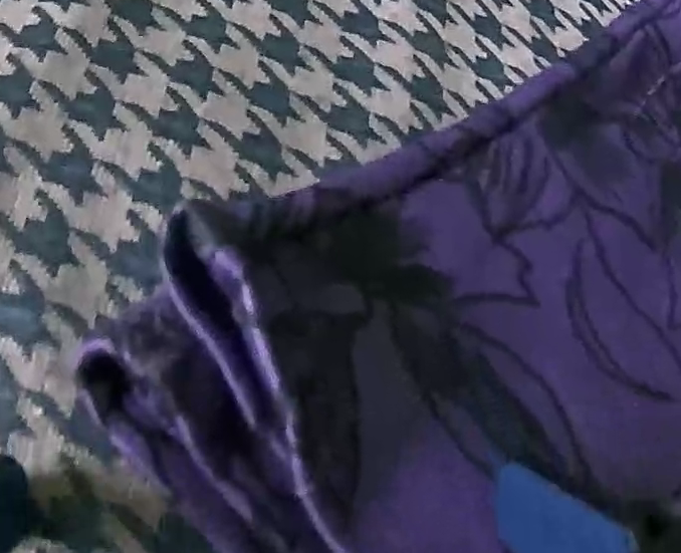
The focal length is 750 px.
distance camera to point 372,547	16 cm
depth excess of point 83,19 over point 185,483	6 cm
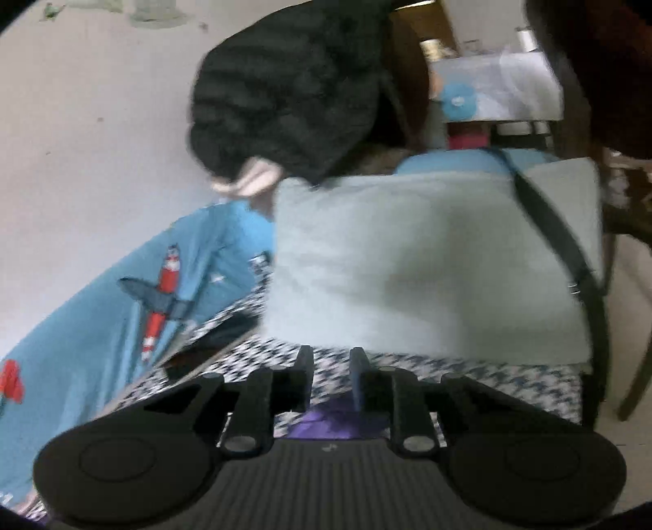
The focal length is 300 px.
distance camera to point 335,266	34 cm
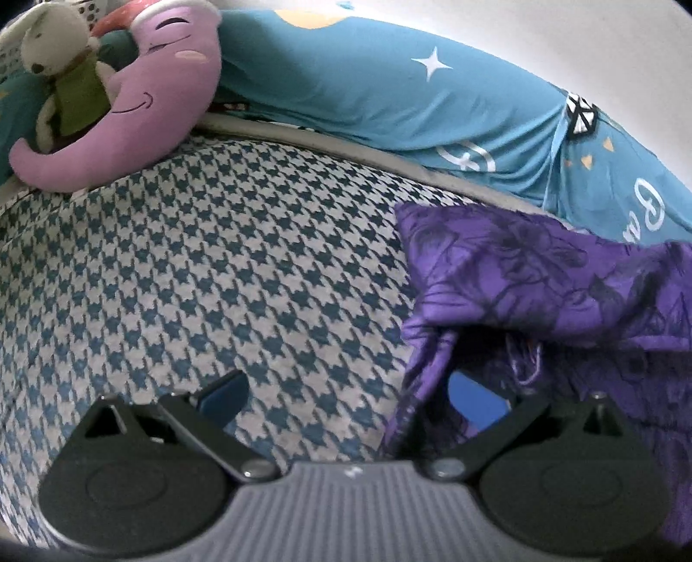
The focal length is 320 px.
distance camera to the houndstooth bed cover at pixel 216,268	24 cm
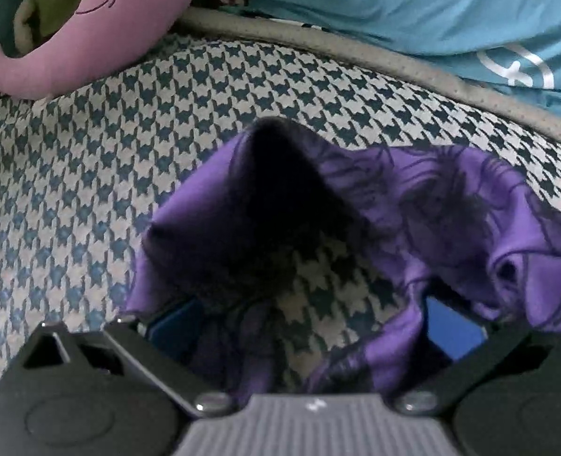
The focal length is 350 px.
distance camera to the houndstooth bed cover at pixel 74,192	23 cm
